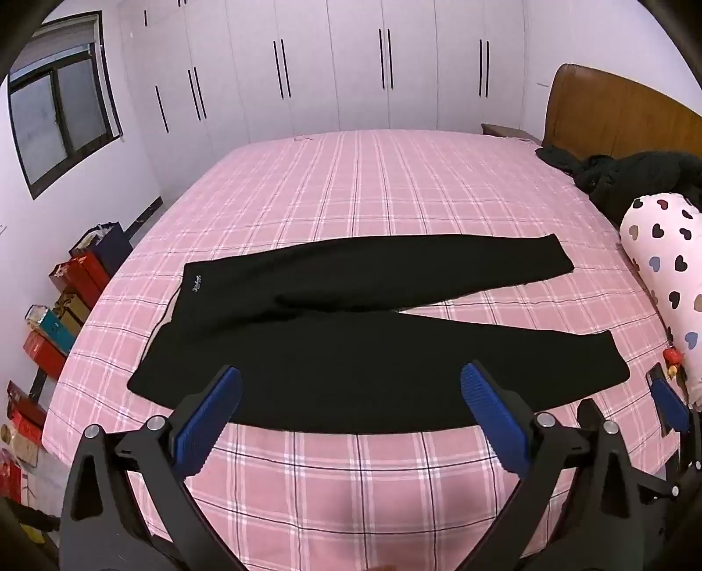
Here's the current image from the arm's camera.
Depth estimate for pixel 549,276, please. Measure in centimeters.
about 48.2 cm

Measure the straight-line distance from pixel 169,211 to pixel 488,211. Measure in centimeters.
about 109.1 cm

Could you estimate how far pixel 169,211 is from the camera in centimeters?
about 84.8 cm

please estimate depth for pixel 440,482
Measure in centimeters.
about 25.8 cm

